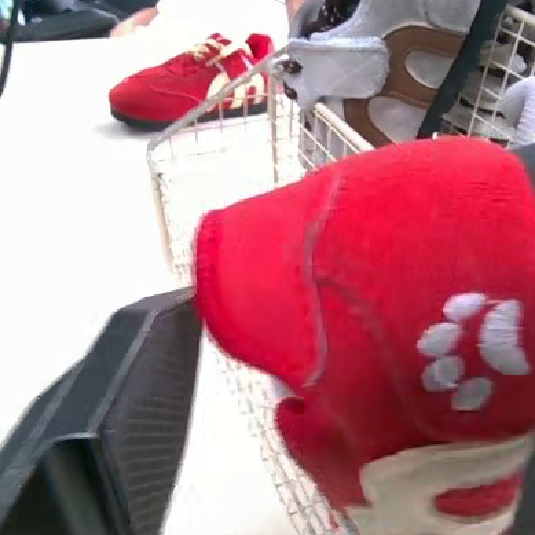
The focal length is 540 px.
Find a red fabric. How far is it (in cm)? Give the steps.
Position in the image: (325, 274)
Edge pixels: (332, 166), (443, 441)
Apparent size = √((443 − 332)² + (441 − 166)²) = 297 px
Actual size ≈ 4.6 cm
Depth = focal length × actual size ÷ apparent size = 540 × 4.6 ÷ 297 = 8.4 cm
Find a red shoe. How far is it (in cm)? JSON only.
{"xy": [153, 98], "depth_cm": 48.4}
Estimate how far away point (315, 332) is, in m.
0.081
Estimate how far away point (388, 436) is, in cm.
8.1
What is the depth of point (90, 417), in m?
0.062
